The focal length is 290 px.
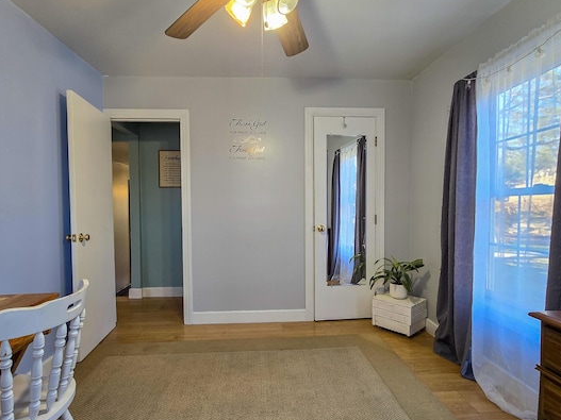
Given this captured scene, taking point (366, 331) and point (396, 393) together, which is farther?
point (366, 331)

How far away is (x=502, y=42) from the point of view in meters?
1.83

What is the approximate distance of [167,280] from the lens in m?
3.68

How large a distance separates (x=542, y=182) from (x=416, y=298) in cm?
149

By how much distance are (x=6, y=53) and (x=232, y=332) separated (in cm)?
249

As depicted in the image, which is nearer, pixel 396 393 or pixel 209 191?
pixel 396 393

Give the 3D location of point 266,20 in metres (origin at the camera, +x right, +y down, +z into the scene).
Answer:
(-0.07, -0.89, 1.36)

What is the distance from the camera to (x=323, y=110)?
2.80 meters

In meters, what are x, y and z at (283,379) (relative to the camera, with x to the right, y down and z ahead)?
(0.02, 1.10, 1.85)

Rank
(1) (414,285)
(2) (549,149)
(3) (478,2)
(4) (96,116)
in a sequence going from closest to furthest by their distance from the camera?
1. (2) (549,149)
2. (3) (478,2)
3. (4) (96,116)
4. (1) (414,285)

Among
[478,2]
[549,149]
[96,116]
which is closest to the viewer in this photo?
[549,149]

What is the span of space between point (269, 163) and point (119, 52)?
1494 millimetres

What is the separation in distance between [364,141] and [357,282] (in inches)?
54.9

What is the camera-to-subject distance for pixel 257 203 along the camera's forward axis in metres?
2.79

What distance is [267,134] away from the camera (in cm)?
276

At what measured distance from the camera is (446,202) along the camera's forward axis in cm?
220

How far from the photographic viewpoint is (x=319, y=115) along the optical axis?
9.21 ft

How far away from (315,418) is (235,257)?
5.08ft

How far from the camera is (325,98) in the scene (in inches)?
111

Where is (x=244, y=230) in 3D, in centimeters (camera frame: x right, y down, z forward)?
(-36, 20, 278)

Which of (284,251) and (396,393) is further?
(284,251)

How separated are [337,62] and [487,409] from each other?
2.59 m

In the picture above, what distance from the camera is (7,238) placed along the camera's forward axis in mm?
1570
